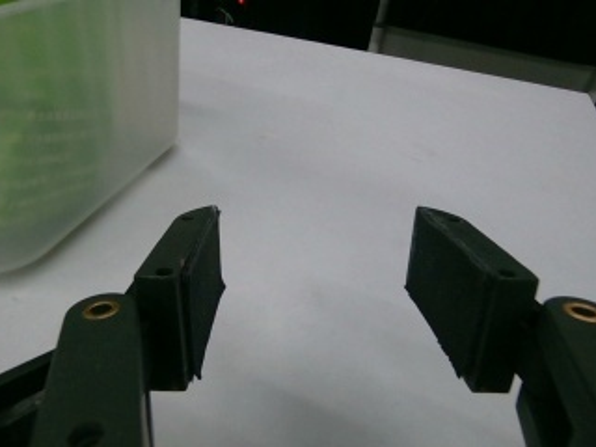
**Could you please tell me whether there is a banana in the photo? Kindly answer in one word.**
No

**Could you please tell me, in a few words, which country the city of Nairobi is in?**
Nairobi is in Kenya.

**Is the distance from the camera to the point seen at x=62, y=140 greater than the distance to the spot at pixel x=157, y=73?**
No.

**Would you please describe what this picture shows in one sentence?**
Two dark gripper fingers are held open over a white tabletop, with a translucent plastic container holding something green at the left.

